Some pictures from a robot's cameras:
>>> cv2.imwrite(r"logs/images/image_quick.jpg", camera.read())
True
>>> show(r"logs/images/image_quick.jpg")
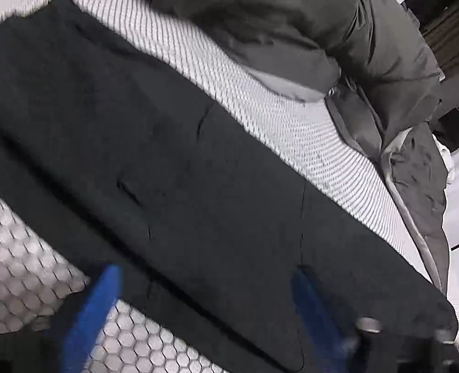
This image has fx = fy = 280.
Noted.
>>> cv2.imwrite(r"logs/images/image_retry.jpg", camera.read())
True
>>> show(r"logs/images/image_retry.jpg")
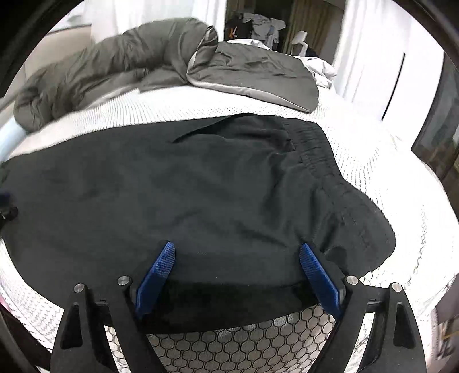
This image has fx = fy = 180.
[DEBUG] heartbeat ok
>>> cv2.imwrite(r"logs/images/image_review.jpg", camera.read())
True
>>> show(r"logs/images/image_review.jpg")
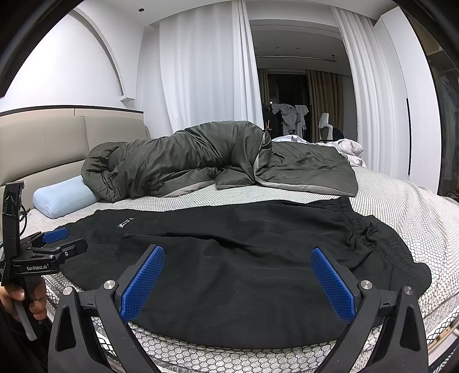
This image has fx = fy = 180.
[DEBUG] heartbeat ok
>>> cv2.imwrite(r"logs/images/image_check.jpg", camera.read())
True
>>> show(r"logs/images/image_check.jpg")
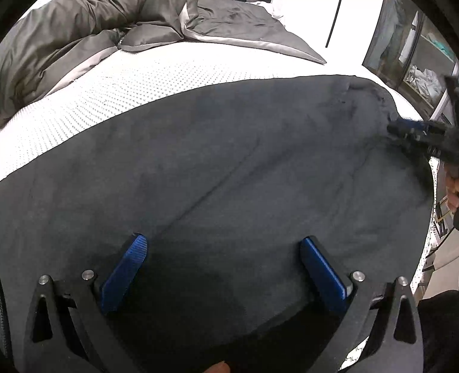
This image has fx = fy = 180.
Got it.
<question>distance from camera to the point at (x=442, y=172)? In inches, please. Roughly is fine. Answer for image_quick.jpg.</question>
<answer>Estimated at 39 inches.</answer>
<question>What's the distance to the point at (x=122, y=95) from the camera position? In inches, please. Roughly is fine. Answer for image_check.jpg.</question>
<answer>Depth: 9 inches.</answer>
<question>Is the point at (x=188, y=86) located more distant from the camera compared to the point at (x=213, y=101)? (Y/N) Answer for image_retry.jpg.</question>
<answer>Y.</answer>
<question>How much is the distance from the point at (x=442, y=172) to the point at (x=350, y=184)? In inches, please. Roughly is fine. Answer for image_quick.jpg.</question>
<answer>They're about 34 inches apart.</answer>
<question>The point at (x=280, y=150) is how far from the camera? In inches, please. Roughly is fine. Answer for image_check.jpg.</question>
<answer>I'd say 6 inches.</answer>
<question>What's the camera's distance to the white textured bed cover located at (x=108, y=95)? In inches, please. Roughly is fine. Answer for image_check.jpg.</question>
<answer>The depth is 9 inches.</answer>
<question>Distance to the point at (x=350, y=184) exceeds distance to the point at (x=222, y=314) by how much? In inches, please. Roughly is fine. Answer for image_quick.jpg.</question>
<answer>12 inches behind.</answer>
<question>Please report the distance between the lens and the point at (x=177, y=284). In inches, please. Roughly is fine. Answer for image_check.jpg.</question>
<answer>4 inches.</answer>
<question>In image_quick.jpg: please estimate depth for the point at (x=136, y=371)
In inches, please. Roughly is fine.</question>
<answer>It's 5 inches away.</answer>
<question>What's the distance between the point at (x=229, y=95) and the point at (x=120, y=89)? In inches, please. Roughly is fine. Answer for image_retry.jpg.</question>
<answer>Estimated: 20 inches.</answer>
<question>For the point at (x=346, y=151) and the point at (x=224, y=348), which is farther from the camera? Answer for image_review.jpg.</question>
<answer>Probably the point at (x=346, y=151).</answer>
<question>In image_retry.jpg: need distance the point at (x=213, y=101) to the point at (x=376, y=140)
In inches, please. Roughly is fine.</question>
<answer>23 inches or so.</answer>
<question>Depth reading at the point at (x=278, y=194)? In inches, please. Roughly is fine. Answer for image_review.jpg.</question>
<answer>30 inches.</answer>
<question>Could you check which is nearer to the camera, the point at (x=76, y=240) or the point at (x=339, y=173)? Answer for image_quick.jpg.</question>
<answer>Pretty sure it's the point at (x=76, y=240).</answer>
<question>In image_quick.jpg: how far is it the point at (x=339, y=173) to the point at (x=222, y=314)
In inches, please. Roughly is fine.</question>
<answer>Best guess: 15 inches.</answer>
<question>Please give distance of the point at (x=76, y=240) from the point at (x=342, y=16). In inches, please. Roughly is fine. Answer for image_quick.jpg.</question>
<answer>Best guess: 26 inches.</answer>
